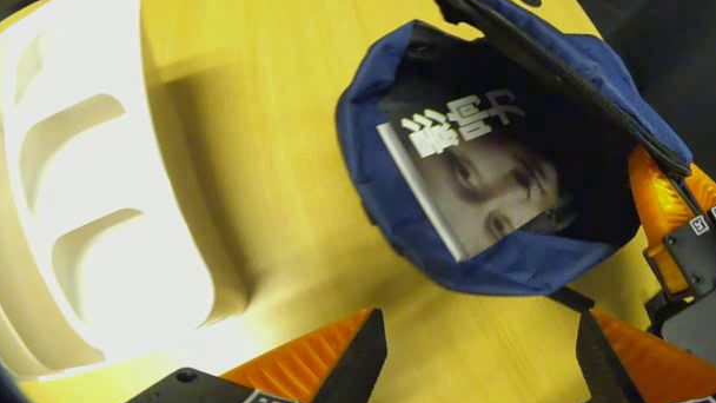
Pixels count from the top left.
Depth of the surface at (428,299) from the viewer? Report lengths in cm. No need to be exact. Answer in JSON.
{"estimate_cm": 37}
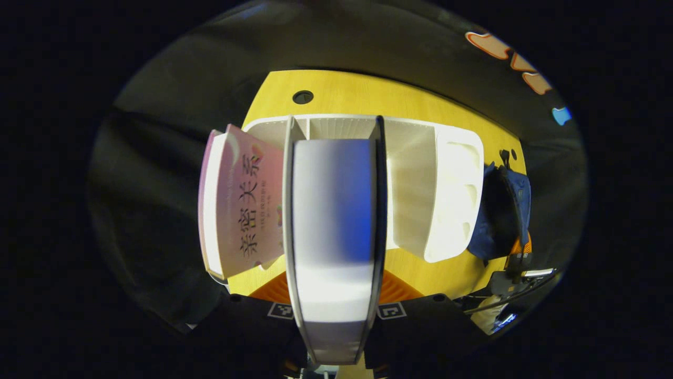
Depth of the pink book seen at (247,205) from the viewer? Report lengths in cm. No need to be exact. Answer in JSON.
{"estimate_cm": 15}
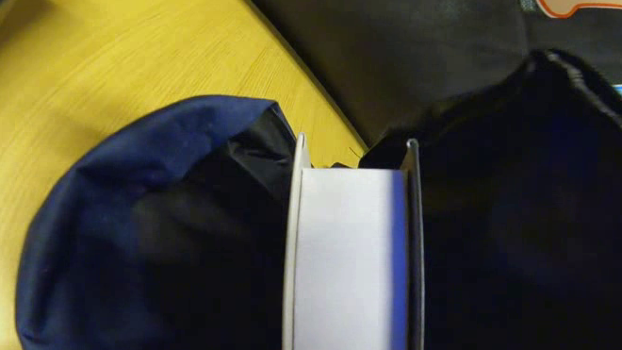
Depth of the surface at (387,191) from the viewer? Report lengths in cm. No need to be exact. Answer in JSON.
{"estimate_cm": 8}
